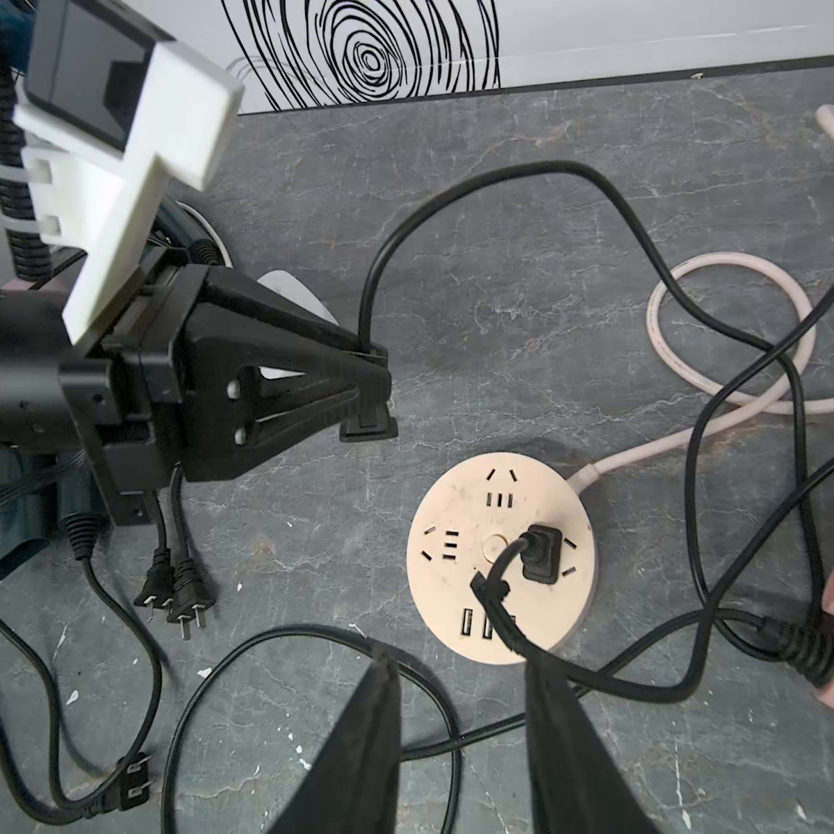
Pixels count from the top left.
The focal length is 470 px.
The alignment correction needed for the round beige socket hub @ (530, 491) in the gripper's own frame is 38 millimeters to the right and 69 millimeters down.
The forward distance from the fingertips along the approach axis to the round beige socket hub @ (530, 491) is 160 millimeters.
